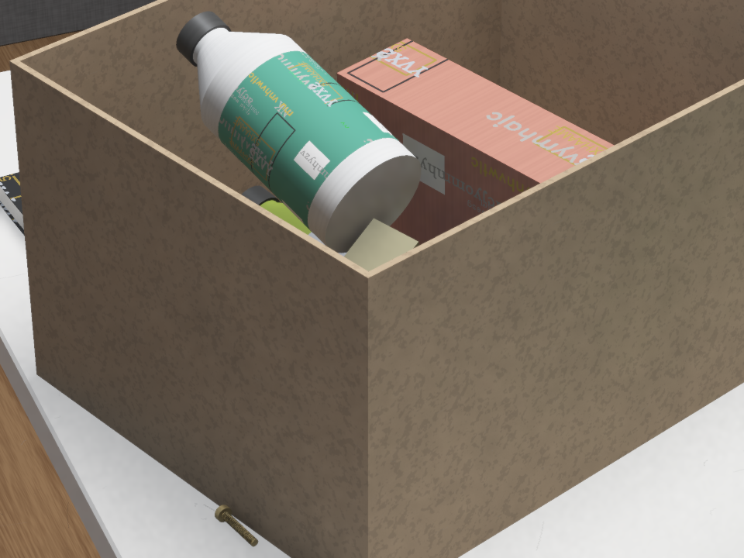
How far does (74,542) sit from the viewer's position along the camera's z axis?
9.397 feet

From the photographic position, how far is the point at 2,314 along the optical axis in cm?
166.6

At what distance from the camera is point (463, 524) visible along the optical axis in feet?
4.784

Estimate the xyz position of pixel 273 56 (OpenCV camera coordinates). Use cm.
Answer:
(-5.4, -12.3, 145.2)

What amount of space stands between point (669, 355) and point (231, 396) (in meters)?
0.266

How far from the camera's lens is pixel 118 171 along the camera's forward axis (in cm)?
144.7

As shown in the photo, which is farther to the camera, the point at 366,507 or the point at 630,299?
the point at 630,299

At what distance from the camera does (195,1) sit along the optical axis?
1.567 metres

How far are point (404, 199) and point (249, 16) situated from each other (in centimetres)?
20.7

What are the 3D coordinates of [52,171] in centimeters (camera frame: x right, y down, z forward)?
(-18.3, -6.1, 150.2)

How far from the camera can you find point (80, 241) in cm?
150.8

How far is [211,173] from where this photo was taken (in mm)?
1639

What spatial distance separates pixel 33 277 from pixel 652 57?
42.1cm

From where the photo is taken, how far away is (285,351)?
1390 millimetres

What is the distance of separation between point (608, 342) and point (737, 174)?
12.3cm

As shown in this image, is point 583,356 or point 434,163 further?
point 434,163

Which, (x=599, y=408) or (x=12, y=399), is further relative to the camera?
(x=12, y=399)
